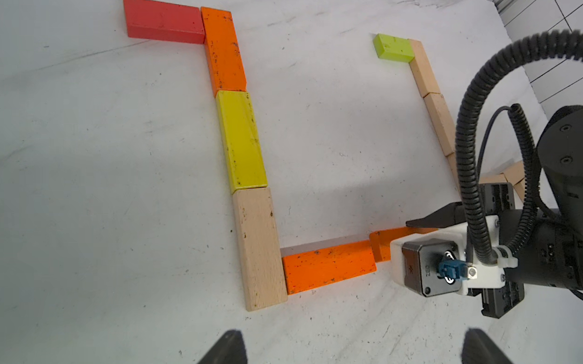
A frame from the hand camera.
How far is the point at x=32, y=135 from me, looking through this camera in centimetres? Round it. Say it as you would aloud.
twenty-four centimetres
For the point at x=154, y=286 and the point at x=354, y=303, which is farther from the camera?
the point at x=354, y=303
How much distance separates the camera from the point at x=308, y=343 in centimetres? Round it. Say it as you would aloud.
twenty-six centimetres
